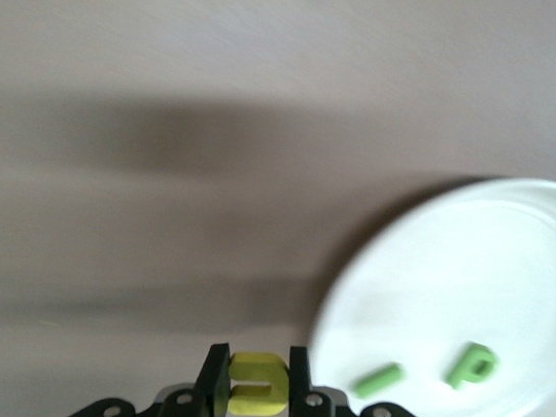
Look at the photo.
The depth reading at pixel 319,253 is nine inches.
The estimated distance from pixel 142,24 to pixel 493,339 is ten inches.
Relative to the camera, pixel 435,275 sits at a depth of nine inches.
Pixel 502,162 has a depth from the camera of eight inches.
